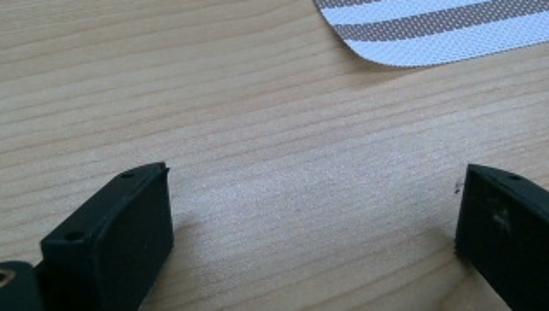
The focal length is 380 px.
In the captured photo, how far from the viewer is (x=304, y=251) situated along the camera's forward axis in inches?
3.99

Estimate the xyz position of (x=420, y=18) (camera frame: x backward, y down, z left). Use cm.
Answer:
(-14.6, -5.3, -5.7)

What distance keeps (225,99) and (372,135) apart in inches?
1.96

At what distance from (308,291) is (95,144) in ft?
0.26

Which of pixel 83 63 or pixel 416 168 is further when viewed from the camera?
pixel 83 63

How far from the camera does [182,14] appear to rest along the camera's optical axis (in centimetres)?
14.7

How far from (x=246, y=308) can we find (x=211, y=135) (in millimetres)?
53

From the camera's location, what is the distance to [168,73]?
13.3 centimetres

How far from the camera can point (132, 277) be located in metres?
0.07

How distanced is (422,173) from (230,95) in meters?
0.07

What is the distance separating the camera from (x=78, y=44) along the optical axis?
0.459 ft

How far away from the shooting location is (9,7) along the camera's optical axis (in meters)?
0.15

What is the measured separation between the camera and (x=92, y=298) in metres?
0.06

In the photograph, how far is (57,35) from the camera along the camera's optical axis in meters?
0.14

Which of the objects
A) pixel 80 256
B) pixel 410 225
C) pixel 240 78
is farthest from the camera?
pixel 240 78

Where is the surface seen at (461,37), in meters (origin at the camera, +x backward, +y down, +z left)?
(-0.141, -0.044, -0.070)

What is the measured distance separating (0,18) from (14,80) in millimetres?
35

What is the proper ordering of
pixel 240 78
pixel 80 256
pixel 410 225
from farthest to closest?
pixel 240 78 → pixel 410 225 → pixel 80 256

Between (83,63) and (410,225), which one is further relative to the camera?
(83,63)

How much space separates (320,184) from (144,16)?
0.10m

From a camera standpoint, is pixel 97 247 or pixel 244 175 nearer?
pixel 97 247

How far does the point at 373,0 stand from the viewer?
0.494 ft

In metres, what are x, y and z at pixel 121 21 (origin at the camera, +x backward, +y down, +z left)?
(-0.146, -0.051, 0.059)
